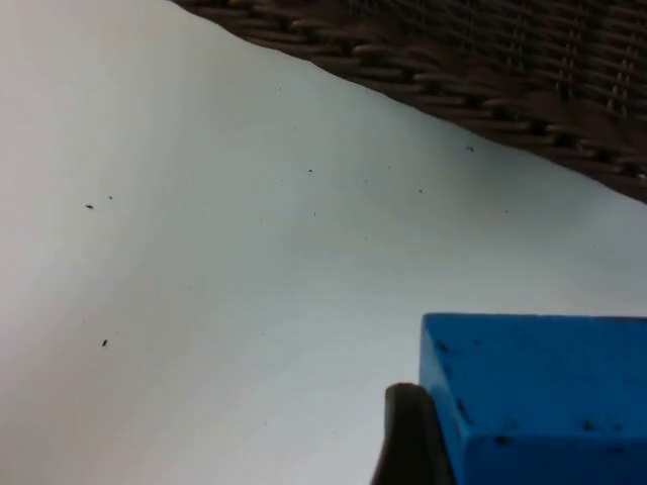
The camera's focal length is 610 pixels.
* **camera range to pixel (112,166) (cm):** 29.3
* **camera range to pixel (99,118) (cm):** 29.4
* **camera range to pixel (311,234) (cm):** 28.1
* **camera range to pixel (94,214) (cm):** 29.4
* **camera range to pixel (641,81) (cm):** 25.0
